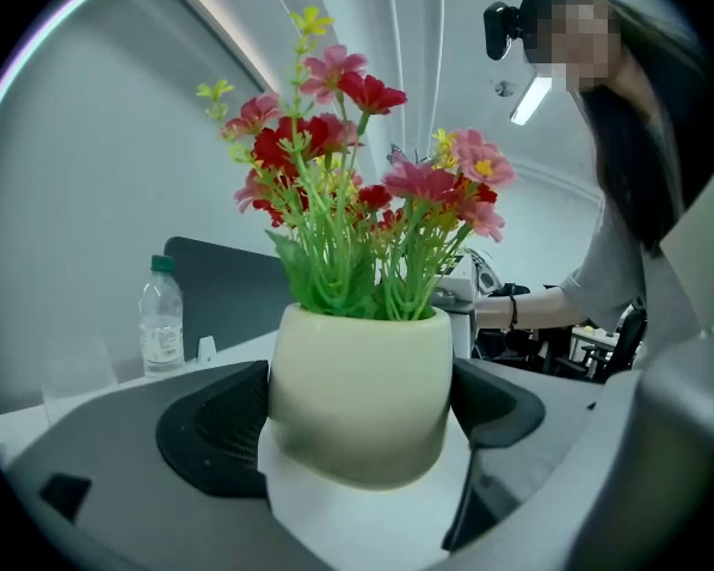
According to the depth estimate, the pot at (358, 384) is 0.066 m from the camera.
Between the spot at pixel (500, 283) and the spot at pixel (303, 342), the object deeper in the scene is the spot at pixel (500, 283).
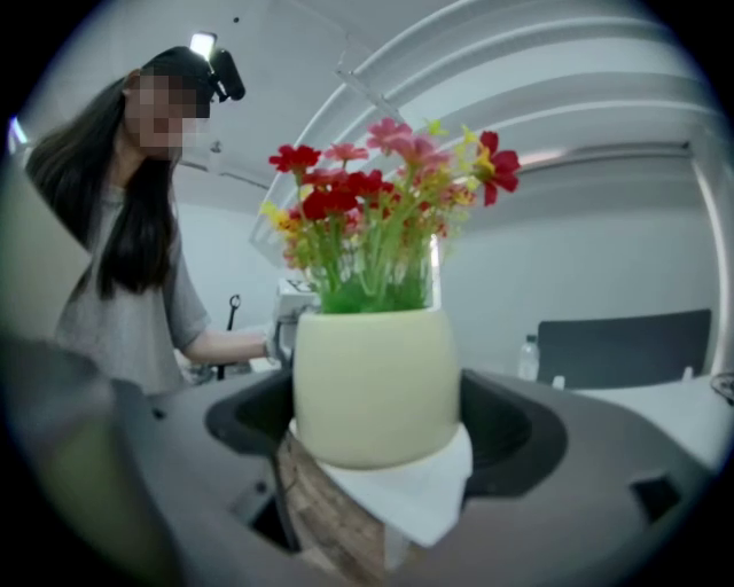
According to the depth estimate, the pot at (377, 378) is 0.051 m from the camera.
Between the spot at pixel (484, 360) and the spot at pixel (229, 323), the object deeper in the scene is the spot at pixel (229, 323).
